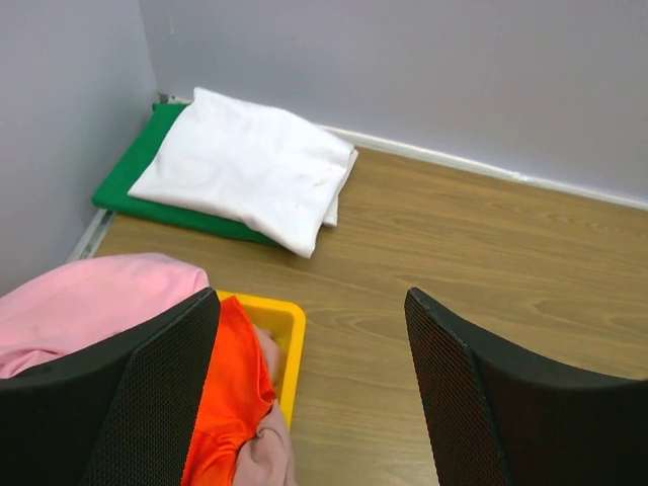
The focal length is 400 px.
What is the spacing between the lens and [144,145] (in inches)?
20.89

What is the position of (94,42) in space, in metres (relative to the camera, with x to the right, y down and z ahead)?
(-0.269, -0.239, 0.455)

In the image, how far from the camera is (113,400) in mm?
78

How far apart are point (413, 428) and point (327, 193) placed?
0.933 feet

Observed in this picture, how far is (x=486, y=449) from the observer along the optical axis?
0.076m

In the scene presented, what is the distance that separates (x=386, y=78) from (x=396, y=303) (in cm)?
33.1

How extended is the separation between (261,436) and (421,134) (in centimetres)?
51.8

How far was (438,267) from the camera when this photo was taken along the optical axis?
525mm

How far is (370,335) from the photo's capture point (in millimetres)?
452

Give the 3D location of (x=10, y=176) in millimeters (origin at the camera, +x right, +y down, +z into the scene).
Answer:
(-298, -67, 370)

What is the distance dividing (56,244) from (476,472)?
0.508 meters

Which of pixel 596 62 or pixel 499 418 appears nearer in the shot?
pixel 499 418

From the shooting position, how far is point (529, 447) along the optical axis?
6.0cm

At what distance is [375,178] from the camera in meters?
0.601

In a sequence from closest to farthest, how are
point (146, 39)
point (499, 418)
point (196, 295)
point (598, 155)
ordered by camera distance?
point (499, 418)
point (196, 295)
point (146, 39)
point (598, 155)

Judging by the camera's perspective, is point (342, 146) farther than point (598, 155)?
No

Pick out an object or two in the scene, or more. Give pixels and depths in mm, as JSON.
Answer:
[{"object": "green board", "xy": [135, 174], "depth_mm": 497}, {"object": "mauve-pink t-shirt", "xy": [265, 456], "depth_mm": 294}, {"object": "yellow bin", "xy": [286, 344], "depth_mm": 399}]

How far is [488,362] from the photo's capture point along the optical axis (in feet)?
0.257
